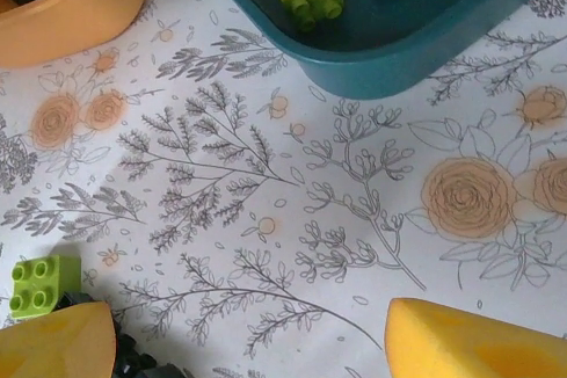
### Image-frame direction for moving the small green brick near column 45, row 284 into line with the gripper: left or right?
Right

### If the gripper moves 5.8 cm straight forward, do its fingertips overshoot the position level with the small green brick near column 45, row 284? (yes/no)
No

